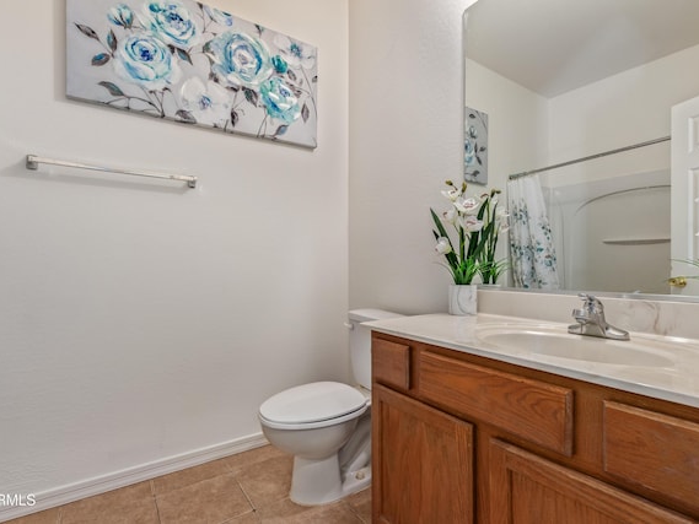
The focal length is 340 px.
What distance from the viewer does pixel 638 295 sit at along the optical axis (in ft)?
3.37

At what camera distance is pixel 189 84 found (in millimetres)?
1612

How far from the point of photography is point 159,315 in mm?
1586

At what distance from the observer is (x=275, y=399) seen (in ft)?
4.80

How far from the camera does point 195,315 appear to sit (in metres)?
1.67

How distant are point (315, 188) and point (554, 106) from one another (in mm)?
1234

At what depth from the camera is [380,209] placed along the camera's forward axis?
1.92 metres

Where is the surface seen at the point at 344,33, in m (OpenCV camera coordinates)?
(-0.03, -1.43, 2.14)

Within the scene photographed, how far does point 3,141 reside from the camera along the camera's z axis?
4.20ft

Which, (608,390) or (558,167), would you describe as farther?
(558,167)

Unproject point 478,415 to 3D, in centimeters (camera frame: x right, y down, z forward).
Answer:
(31, 37, 84)

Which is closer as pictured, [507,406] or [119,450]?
[507,406]

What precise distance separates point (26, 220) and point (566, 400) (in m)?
1.86

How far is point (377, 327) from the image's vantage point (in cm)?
116

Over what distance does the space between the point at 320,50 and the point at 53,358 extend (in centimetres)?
206

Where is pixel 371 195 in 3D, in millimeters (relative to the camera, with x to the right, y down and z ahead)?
(125, -383, 1986)

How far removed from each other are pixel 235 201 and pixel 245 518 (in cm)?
139

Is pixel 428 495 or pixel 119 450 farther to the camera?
pixel 119 450

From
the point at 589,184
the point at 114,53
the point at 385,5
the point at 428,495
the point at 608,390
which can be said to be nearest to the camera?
the point at 608,390

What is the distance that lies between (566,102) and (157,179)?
169 centimetres

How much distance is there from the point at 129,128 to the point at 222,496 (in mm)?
1656

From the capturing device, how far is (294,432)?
1.27 m

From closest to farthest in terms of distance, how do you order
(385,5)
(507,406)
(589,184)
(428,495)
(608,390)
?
(608,390) < (507,406) < (428,495) < (589,184) < (385,5)
